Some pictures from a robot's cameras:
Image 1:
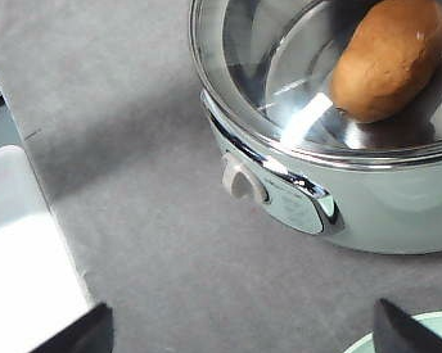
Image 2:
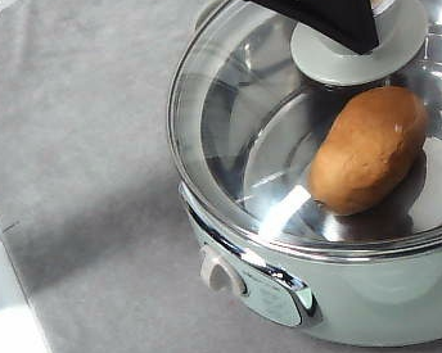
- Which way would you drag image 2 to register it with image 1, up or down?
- up
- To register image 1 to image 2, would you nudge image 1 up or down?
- down
